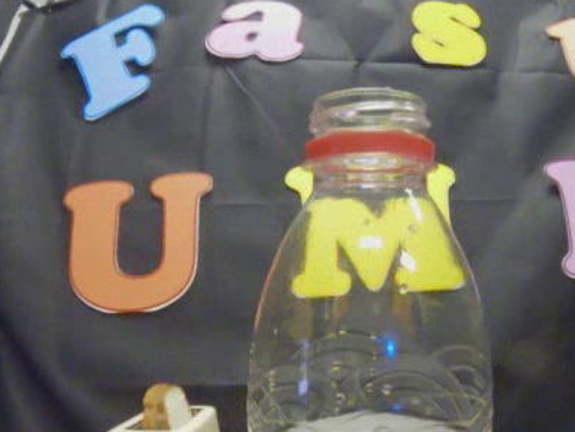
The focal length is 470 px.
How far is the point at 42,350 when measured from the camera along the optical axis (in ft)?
2.606

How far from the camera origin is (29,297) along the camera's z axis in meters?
0.825

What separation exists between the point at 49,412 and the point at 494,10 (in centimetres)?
152.9

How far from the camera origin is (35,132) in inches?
37.60

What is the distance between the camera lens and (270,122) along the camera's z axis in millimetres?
972

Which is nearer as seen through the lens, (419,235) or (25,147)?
(419,235)

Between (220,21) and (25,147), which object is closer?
(25,147)

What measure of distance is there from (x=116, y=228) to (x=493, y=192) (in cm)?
75.6

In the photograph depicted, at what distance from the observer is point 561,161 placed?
892 millimetres

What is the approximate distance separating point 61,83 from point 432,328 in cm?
118.3

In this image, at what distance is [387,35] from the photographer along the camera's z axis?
3.433 feet

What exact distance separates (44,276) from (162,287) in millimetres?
263

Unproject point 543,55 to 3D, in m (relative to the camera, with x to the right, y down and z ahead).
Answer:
(0.615, -0.514, 1.004)

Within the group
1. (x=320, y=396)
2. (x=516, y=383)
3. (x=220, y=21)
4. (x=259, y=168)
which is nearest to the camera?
(x=320, y=396)

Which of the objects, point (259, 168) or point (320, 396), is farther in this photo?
point (259, 168)

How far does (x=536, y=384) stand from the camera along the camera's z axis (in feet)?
2.449

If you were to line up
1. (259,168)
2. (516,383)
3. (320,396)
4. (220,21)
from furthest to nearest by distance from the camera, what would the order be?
(220,21)
(259,168)
(516,383)
(320,396)

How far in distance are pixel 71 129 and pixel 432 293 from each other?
3.457 feet

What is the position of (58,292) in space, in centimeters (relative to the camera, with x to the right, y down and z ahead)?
(-45.9, 14.4, 83.6)

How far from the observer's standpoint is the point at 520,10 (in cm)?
107.9

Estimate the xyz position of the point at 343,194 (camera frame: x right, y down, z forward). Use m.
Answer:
(0.013, -0.006, 0.106)

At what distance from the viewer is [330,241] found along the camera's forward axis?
0.102 meters

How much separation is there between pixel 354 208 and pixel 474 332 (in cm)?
4.2
